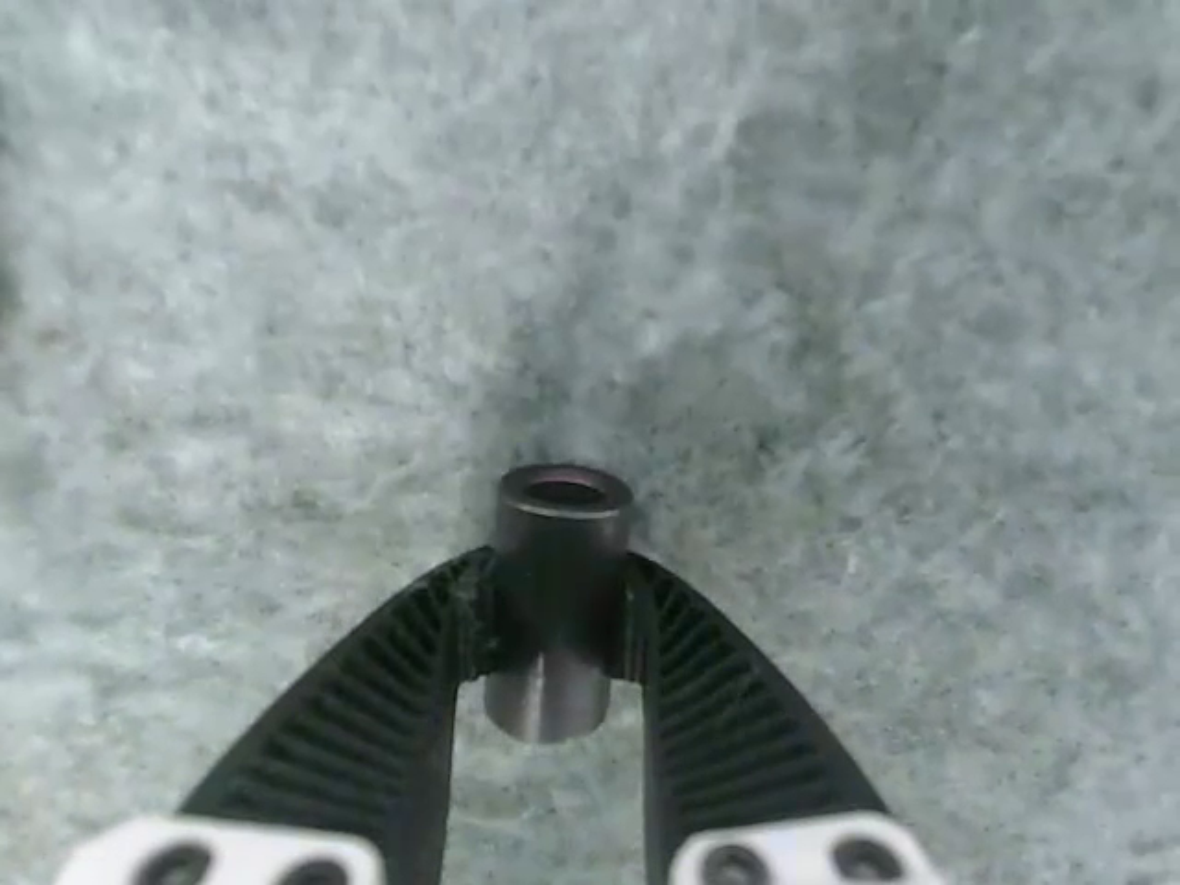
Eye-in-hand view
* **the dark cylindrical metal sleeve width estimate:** 1.8 cm.
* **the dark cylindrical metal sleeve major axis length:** 3.8 cm.
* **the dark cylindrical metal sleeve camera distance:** 10.8 cm.
